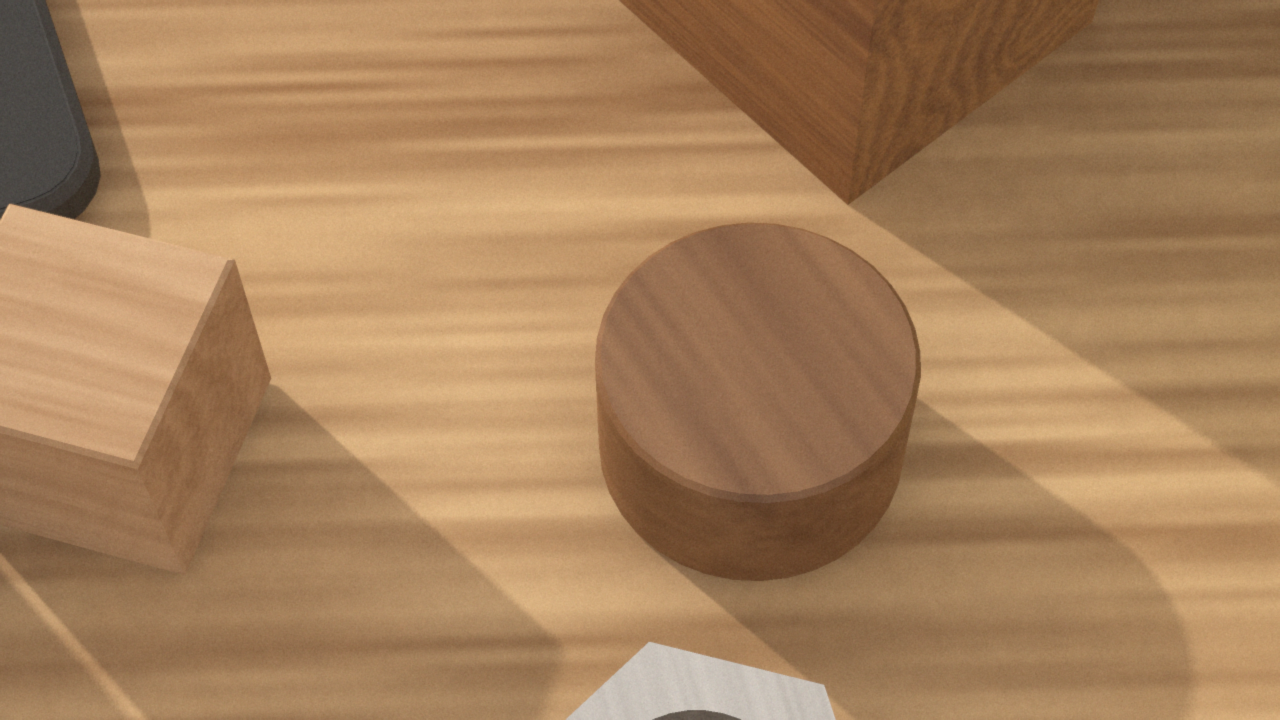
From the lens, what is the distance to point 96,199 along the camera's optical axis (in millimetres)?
325

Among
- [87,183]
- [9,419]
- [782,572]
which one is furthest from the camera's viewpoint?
[87,183]

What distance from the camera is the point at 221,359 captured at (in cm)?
28.6

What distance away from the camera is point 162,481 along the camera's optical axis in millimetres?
275

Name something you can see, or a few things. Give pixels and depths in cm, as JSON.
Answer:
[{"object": "cylinder", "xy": [755, 399], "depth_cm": 27.8}]

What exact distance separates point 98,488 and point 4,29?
0.093 m

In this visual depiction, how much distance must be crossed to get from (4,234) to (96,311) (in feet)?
0.060

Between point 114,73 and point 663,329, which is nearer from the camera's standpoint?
point 663,329

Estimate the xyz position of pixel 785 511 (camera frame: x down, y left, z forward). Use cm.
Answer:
(1.9, -1.9, 27.4)

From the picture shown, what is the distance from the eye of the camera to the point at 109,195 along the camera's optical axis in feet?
1.068

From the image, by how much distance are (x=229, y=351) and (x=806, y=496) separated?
0.263 ft

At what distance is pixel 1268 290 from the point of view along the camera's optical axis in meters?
0.316

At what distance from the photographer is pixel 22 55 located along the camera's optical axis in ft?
1.079

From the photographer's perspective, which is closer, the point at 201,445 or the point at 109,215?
the point at 201,445

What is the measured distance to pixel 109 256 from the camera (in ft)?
0.922

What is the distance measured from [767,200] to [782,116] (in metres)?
0.013

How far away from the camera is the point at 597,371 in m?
0.281

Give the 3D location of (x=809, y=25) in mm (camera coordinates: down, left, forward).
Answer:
(-47, -24, 301)
